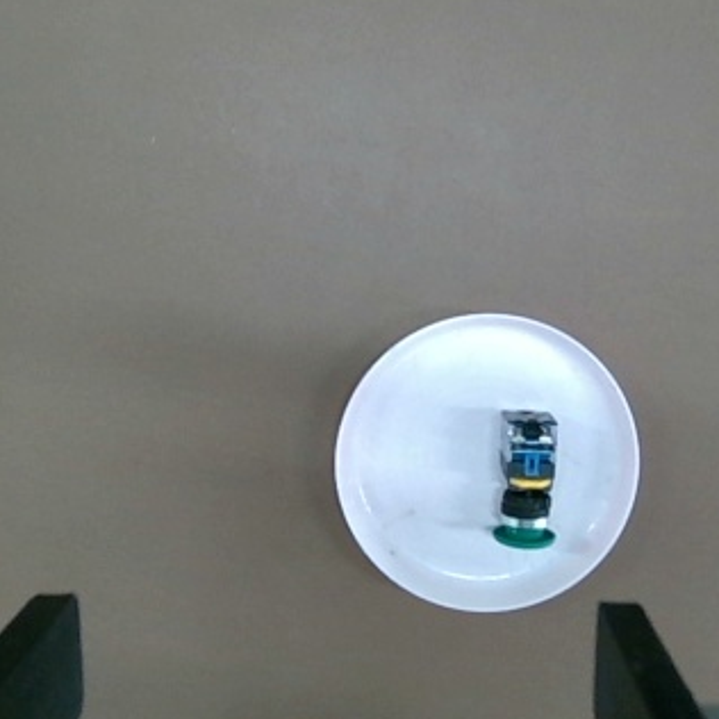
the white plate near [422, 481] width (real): 7.3 in
